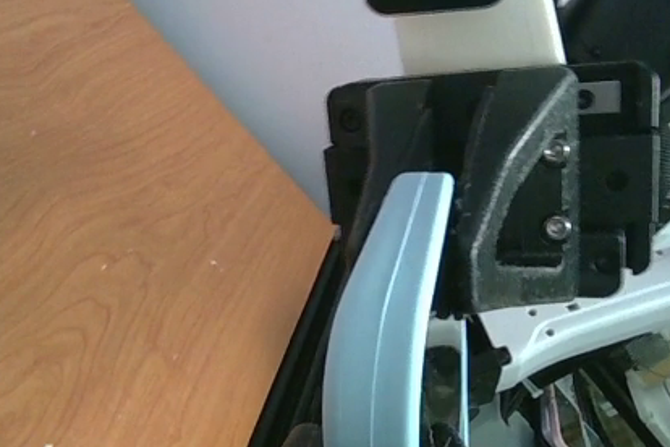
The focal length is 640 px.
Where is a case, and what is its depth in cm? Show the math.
Pixel: (379, 378)
Opposite edges: (322, 387), (422, 397)
Apparent size = √((422 - 322)² + (397 - 387)²) = 100 px
Real size ≈ 1.3 cm
Distance = focal length · real size / apparent size = 640 · 1.3 / 100 = 8.3 cm
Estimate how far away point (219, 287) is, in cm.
50.7
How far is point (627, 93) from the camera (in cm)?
18.3
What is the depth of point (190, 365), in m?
0.432
